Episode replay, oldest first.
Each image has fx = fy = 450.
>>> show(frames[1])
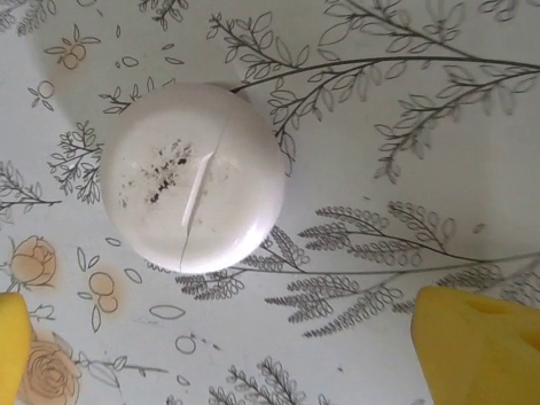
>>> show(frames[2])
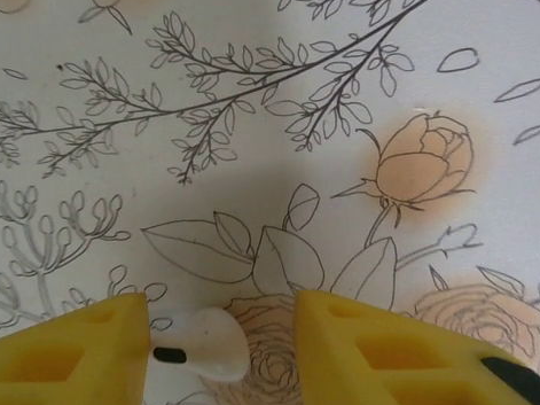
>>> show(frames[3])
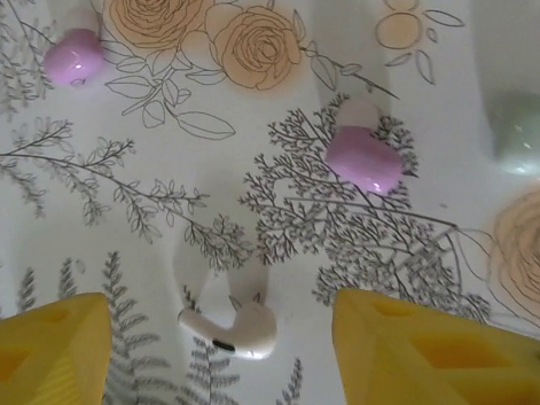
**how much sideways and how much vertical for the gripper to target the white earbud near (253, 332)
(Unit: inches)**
0.4 in right, then 1.5 in down

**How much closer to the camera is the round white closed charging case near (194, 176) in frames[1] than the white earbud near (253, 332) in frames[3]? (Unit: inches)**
1.2 in

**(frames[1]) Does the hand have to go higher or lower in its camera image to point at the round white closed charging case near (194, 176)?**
Up

